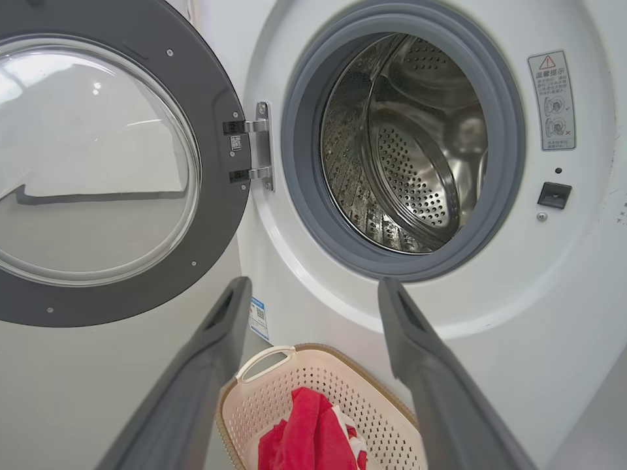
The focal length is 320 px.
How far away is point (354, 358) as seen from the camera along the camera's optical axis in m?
0.525

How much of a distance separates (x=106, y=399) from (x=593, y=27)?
0.857m

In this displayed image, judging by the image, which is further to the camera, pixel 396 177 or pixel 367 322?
pixel 396 177

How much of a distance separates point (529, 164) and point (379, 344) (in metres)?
0.308

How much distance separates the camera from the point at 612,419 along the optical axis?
1.844 ft

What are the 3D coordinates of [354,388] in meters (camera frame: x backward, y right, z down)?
(-0.520, 0.065, 0.247)

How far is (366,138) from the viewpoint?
74.2 centimetres

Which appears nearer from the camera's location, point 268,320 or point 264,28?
point 264,28

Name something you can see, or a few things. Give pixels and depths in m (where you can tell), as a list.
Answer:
- door [213,196]: 0.490 m
- basket [292,399]

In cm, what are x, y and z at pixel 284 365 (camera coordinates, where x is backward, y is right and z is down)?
(-54.9, -5.1, 22.3)

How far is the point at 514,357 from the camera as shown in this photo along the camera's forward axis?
1.134ft

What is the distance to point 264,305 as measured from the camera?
0.669m

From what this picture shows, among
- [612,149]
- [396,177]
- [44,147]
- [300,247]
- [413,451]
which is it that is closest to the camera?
[612,149]

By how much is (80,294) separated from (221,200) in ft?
0.778

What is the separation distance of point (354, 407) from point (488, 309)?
28.6 cm

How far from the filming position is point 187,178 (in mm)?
447

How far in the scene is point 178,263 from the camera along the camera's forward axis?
49.6 cm

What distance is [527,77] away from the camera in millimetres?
274
